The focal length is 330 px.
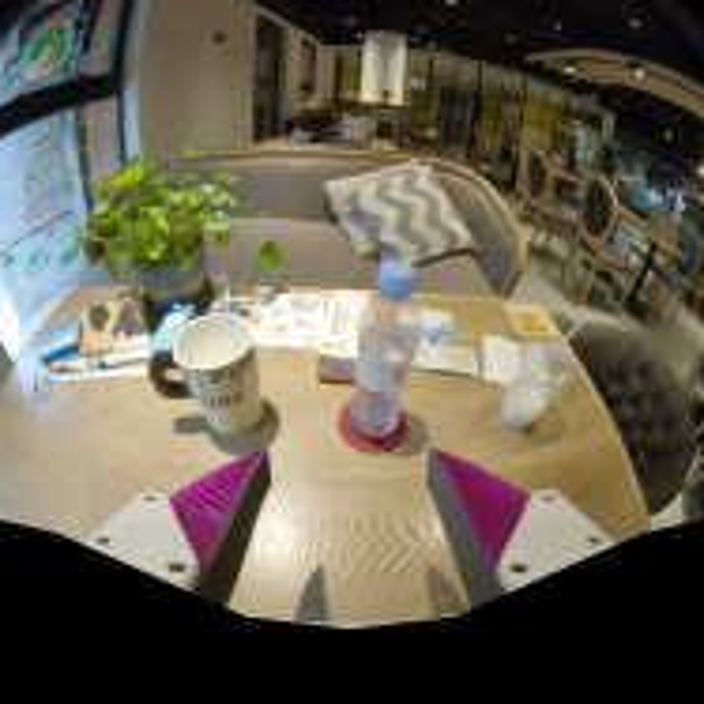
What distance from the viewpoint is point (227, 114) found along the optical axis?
6.976 feet

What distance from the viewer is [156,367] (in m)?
0.322

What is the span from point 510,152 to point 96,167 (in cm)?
616.4

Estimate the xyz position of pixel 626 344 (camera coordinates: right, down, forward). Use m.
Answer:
(0.807, -0.004, 0.706)

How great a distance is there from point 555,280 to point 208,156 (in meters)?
2.675

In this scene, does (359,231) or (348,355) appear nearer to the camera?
(348,355)

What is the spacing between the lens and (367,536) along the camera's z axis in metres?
0.311

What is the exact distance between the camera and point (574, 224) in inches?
93.17

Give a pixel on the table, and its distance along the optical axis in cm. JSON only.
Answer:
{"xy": [306, 476], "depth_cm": 35.9}

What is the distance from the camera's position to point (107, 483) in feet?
0.988

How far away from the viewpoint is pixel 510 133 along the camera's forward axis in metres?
4.434

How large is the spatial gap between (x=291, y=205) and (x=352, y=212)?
32.6 centimetres

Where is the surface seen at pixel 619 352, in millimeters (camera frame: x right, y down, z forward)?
(780, 17, 718)

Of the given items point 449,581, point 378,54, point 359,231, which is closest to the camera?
point 449,581

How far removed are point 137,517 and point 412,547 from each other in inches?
11.95

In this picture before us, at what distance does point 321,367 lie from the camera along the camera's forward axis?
0.449m

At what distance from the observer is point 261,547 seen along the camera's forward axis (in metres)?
0.290

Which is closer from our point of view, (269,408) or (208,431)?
(208,431)
